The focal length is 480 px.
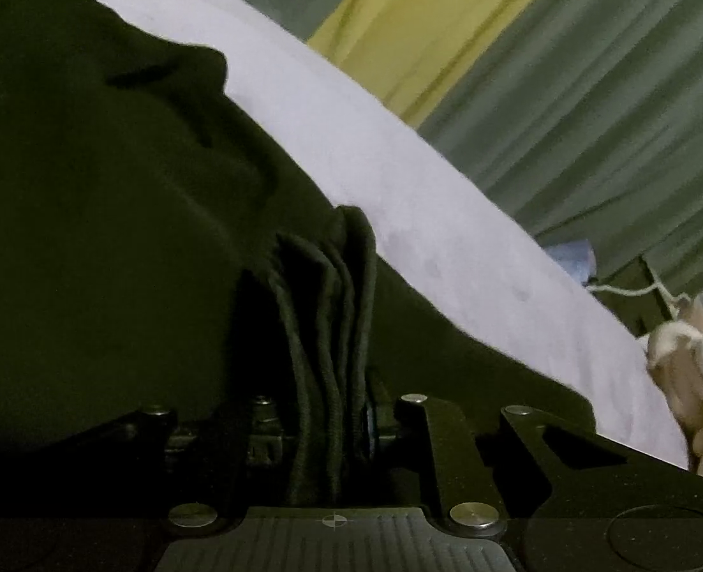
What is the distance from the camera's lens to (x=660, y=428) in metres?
0.582

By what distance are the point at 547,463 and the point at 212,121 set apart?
22.5 cm

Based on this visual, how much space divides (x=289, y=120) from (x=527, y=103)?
3.492ft

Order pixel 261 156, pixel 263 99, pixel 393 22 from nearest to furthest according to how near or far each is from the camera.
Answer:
pixel 261 156 < pixel 263 99 < pixel 393 22

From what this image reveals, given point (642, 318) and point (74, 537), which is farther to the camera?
point (642, 318)

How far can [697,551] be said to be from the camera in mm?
45

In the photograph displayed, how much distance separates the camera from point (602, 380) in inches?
20.06

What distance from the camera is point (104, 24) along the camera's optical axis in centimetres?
19.2

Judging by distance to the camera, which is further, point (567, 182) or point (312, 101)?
point (567, 182)

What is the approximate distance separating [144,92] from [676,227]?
170.3 centimetres

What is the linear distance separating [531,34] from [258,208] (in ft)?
3.767

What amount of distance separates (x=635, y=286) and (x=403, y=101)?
1078 millimetres

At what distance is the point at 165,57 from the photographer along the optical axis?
21.4cm

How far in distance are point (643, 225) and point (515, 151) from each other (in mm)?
592

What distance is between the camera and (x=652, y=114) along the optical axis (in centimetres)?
116.4

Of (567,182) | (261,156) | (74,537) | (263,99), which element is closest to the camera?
(74,537)

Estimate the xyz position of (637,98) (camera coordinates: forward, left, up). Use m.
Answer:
(1.138, -0.854, 0.546)

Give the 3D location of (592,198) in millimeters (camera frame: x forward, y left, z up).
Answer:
(1389, -789, 279)

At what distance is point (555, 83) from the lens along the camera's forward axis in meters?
1.135

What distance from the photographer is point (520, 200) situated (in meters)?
1.417

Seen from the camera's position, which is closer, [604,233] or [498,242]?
[498,242]

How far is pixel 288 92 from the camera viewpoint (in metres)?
0.372

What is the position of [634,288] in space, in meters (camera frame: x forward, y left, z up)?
(1.499, -1.026, -0.016)
